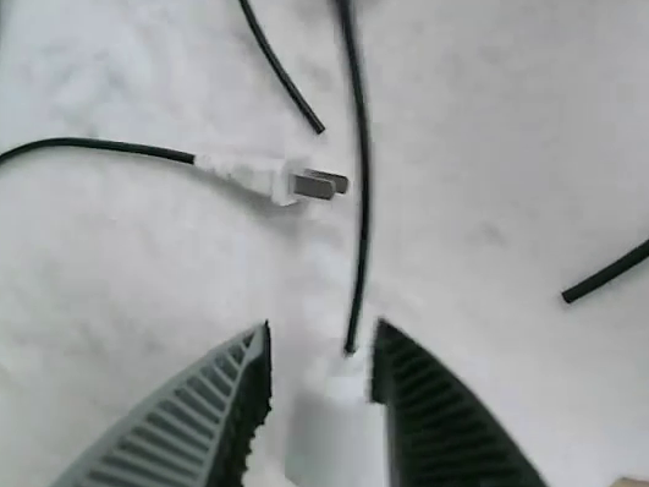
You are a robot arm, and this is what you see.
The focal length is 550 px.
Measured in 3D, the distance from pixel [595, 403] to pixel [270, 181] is 128 millimeters.
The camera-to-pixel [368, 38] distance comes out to 177 millimeters.
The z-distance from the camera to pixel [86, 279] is 213 millimeters.
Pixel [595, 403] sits 182 millimeters from the camera.
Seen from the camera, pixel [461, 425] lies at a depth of 94 millimeters.
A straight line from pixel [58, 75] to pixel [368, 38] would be 114 millimeters long.
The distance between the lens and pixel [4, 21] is 200 millimeters.
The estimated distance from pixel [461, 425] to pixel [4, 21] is 209 millimeters.
